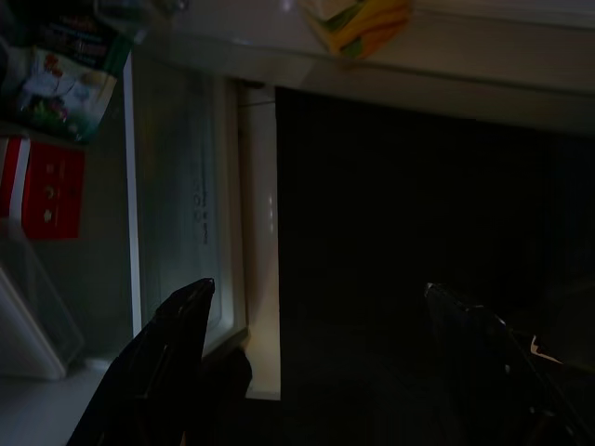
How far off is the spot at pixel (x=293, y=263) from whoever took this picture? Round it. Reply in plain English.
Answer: Approximately 75 cm.
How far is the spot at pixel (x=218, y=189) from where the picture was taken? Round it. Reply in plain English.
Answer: The depth is 69 cm.
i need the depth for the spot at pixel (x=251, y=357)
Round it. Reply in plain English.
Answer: Its depth is about 77 cm.
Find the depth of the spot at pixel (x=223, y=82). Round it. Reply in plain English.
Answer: It's about 69 cm away.
